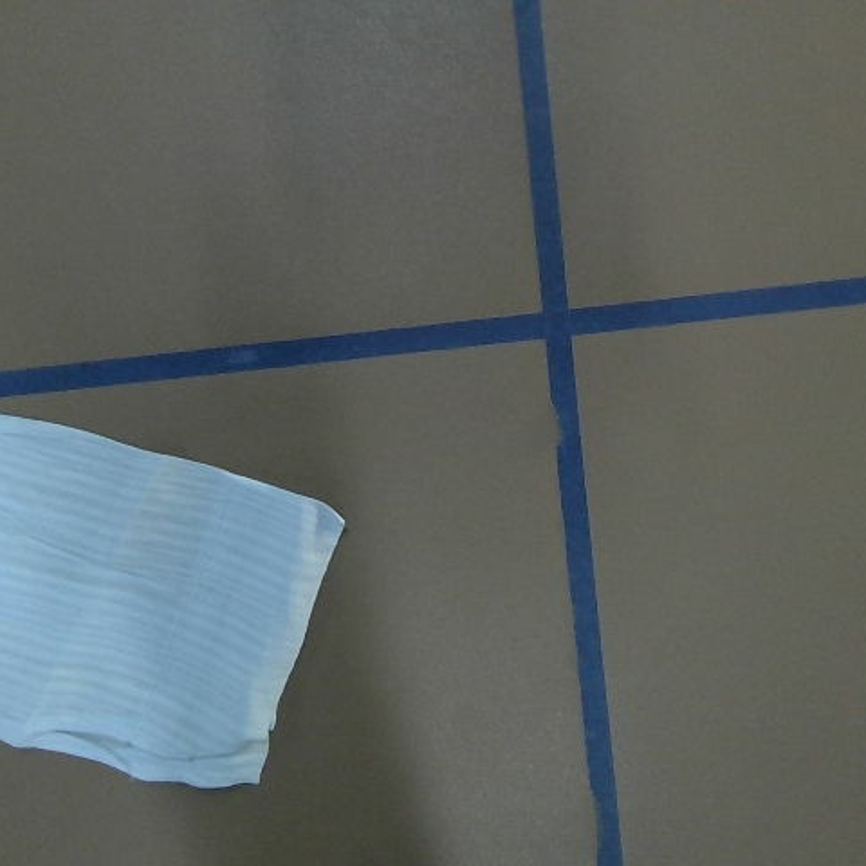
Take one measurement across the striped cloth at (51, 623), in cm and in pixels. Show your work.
Actual span ≈ 12.4 cm
Edges: (17, 746), (102, 440)
Apparent span = √((102 - 17)² + (746 - 440)²) = 318 px
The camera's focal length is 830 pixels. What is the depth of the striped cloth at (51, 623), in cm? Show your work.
Distance from the camera = focal length × actual span / apparent span = 830 × 12.4 / 318 = 32.4 cm
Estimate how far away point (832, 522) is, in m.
0.320
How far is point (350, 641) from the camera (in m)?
0.326
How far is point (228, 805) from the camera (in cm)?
32.9
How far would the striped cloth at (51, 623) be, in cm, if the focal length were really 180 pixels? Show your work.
Distance from the camera = focal length × actual span / apparent span = 180 × 12.4 / 318 = 7.0 cm
